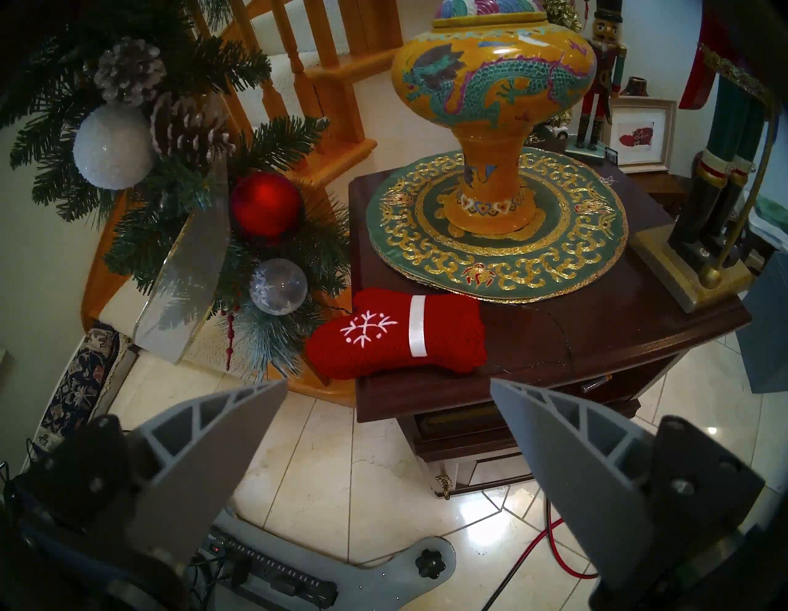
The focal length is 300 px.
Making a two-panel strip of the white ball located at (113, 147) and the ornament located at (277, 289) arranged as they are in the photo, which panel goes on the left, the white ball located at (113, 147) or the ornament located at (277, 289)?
The white ball.

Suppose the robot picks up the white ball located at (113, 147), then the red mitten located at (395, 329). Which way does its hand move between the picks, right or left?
Right.

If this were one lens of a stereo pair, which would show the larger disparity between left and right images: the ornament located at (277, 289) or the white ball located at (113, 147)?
The white ball.

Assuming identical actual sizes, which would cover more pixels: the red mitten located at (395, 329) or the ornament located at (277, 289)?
The red mitten.

